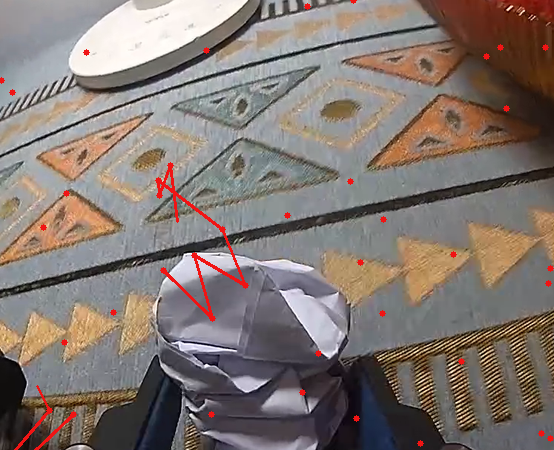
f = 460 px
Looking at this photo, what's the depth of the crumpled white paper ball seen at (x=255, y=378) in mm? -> 96 mm.
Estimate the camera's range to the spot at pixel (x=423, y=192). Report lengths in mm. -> 169 mm.
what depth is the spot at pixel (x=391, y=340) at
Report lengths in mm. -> 136 mm.
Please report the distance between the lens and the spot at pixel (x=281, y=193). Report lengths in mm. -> 188 mm.
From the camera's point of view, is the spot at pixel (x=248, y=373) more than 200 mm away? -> No.
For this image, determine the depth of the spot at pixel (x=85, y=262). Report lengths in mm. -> 194 mm.
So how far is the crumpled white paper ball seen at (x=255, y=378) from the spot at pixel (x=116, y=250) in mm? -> 118 mm.
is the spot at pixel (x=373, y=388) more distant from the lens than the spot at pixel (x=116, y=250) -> No.
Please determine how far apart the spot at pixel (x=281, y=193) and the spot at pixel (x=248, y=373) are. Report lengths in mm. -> 102 mm.
